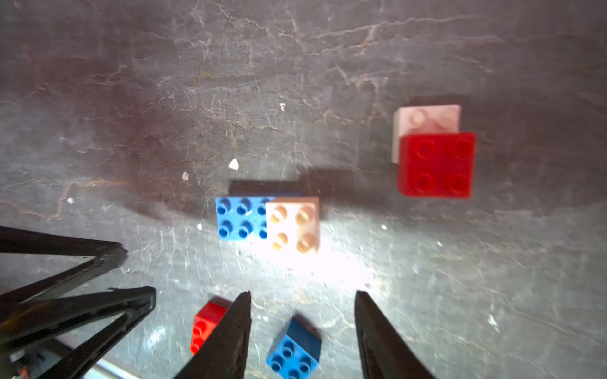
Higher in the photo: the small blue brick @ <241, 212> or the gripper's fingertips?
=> In the photo, the small blue brick @ <241, 212> appears higher than the gripper's fingertips.
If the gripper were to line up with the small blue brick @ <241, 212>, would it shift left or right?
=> Left for the small blue brick @ <241, 212>.
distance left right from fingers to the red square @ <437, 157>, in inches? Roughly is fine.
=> For the red square @ <437, 157>: 3 inches right.
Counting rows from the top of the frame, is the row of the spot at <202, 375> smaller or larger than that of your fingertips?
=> The row number is larger for the spot at <202, 375>.
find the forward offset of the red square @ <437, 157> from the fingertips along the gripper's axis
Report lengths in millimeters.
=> Estimated 42 millimeters.
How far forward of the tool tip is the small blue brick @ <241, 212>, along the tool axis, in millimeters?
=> About 69 millimeters.
